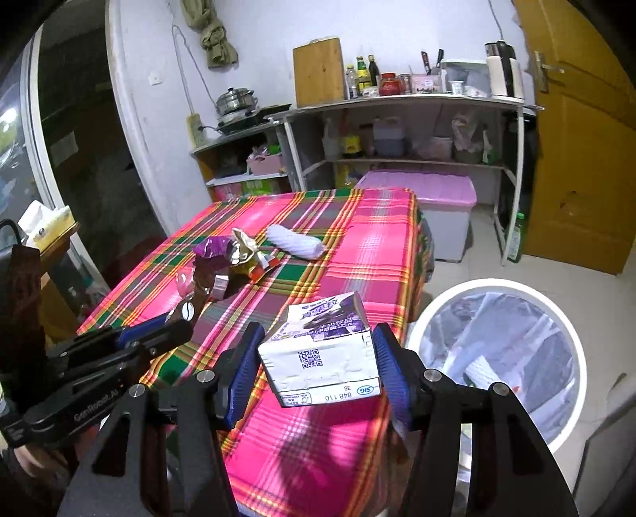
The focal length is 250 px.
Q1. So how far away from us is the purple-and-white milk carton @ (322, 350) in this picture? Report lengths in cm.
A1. 9.6 cm, roughly.

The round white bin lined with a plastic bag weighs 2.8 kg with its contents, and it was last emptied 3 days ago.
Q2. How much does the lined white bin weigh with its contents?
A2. The lined white bin weighs 2.8 kg with its contents.

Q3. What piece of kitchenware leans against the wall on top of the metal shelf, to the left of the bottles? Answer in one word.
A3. Board

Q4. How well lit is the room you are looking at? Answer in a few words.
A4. Bright, with darker edges

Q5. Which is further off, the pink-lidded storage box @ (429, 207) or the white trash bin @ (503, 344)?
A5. The pink-lidded storage box, by depth.

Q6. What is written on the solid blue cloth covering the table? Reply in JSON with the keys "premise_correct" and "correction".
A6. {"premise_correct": false, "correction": "The cloth on the table is not solid blue; it is a plaid pattern, mostly pink and red with green and yellow, and no writing is visible on it."}

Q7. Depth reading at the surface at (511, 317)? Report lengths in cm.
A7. I'd estimate 26.0 cm.

